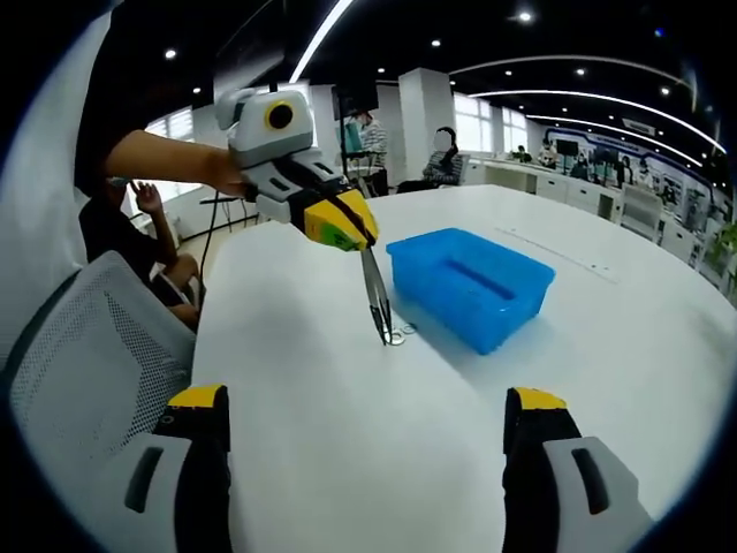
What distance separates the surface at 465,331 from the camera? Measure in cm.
20.5 centimetres
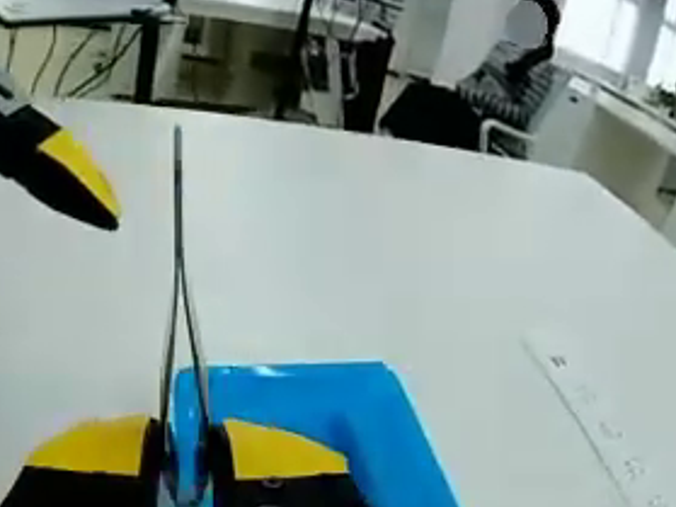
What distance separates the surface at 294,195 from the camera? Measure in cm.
54.6 centimetres
